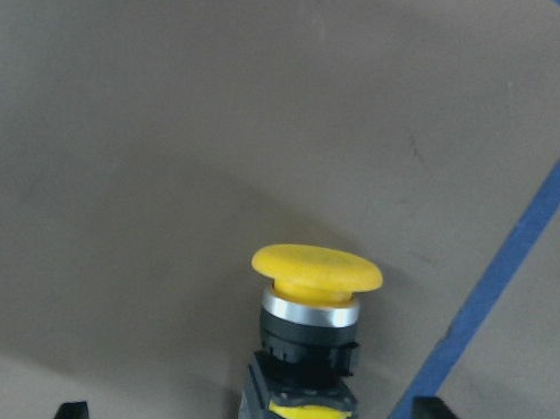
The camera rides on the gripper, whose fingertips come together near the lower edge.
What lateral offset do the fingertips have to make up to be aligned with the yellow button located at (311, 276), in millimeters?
17 millimeters right.
